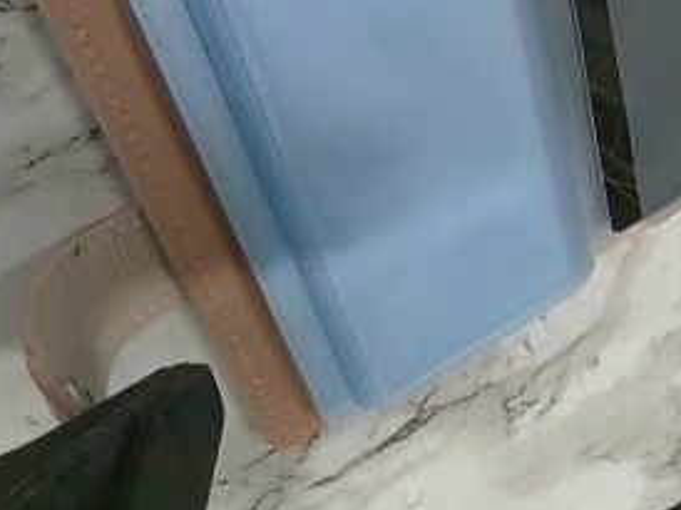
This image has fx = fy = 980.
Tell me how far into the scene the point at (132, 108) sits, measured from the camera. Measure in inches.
Around 6.2 in.
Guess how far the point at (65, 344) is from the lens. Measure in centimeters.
It's 17.9 cm away.
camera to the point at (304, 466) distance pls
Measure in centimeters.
Its depth is about 21.6 cm.
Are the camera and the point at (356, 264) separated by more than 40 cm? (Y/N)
N
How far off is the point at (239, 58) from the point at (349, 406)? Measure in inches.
roughly 3.0 in
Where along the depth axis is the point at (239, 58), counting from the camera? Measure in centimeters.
About 15.4 cm from the camera.
